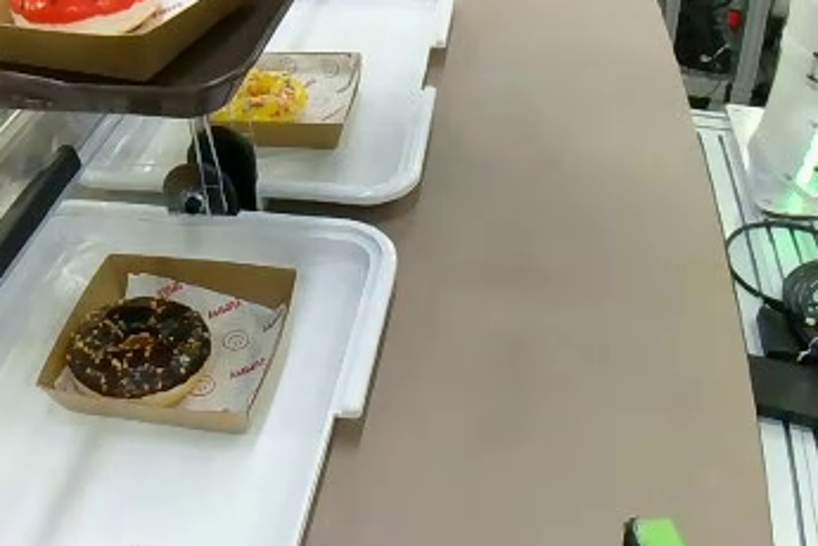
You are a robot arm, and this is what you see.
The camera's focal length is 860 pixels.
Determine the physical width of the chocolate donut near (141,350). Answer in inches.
3.5 in
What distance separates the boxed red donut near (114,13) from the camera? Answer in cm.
43.4 cm
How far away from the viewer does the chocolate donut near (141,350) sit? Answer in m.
0.537 m
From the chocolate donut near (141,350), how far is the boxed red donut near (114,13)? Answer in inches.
8.3 in
